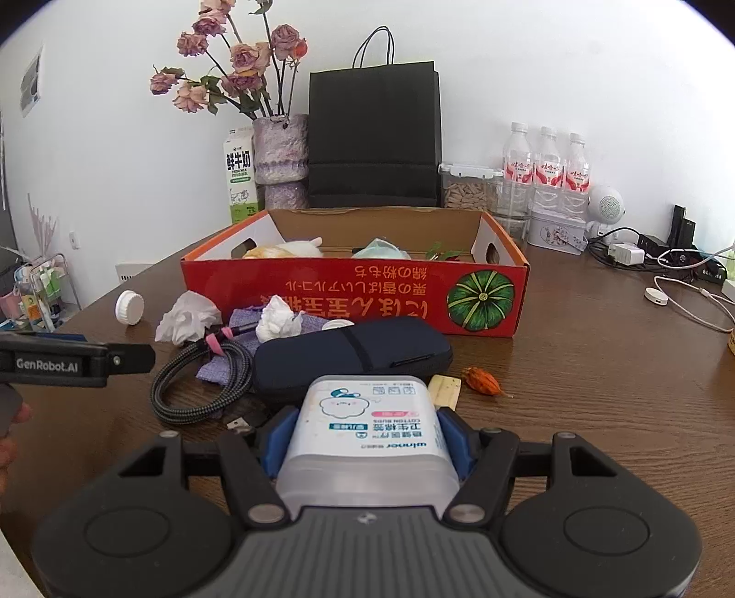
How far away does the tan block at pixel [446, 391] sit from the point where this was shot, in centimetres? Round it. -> Somewhere near 22 centimetres.
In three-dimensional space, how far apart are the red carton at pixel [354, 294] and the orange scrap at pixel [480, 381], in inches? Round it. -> Roughly 5 inches.
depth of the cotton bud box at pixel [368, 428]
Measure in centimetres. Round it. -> The cotton bud box at pixel [368, 428] sits about 11 centimetres away.
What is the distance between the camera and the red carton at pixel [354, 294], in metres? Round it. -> Estimated at 0.29 metres.
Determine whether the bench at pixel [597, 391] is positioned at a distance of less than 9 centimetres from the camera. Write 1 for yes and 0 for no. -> 0
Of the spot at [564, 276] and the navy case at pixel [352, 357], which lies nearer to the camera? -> The navy case at pixel [352, 357] is in front.
